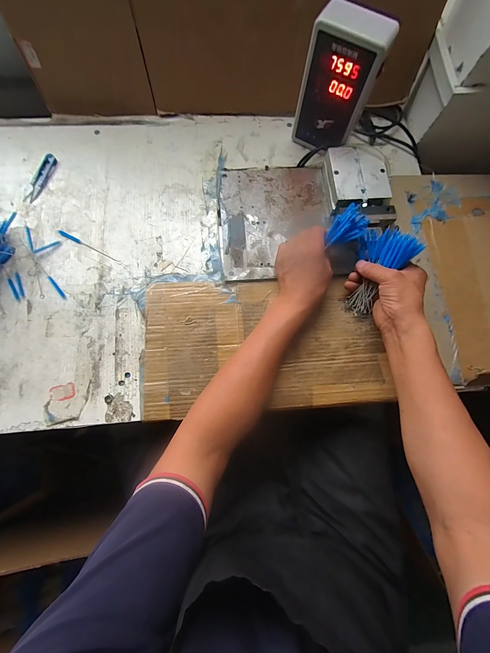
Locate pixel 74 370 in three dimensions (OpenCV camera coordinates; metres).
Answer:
(-0.268, 0.068, 0.404)

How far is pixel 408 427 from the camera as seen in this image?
0.33 meters

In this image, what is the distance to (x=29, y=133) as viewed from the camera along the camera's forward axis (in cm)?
52.1

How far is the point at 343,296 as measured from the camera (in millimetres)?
439

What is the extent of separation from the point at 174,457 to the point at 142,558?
0.311 ft

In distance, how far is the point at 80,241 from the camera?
0.46 meters

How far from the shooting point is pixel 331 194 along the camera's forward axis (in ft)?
1.52

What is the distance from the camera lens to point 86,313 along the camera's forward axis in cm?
42.7

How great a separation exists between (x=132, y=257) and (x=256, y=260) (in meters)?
0.22

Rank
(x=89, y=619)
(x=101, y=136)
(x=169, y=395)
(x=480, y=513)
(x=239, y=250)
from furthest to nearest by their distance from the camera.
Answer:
(x=101, y=136)
(x=239, y=250)
(x=169, y=395)
(x=480, y=513)
(x=89, y=619)

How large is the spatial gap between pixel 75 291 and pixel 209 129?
0.43 metres

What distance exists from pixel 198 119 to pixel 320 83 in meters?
0.26

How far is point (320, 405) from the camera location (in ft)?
1.33

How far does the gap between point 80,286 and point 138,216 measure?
164mm

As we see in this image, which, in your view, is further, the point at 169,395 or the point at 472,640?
the point at 169,395

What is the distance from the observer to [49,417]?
38.6cm

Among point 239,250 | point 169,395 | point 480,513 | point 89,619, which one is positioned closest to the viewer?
point 89,619

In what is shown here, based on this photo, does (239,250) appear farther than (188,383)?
Yes

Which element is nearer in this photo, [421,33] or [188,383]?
[188,383]

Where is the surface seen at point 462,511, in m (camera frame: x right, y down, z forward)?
(0.225, 0.191, 0.266)

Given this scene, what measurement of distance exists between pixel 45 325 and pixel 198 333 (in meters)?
0.25

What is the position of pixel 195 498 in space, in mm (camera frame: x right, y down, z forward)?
(-51, 175, 263)

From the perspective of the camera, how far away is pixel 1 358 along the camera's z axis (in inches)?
15.90
